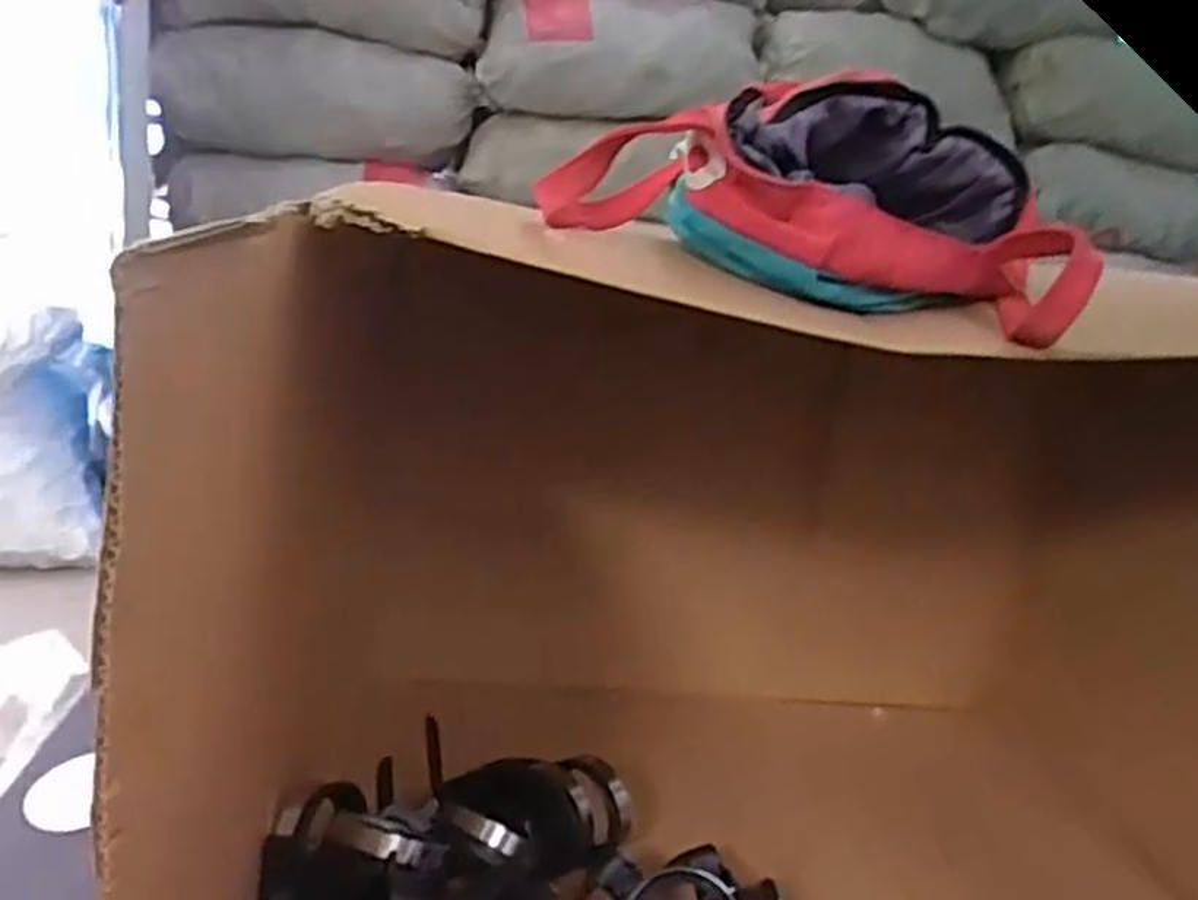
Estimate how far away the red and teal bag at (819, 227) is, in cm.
56.8
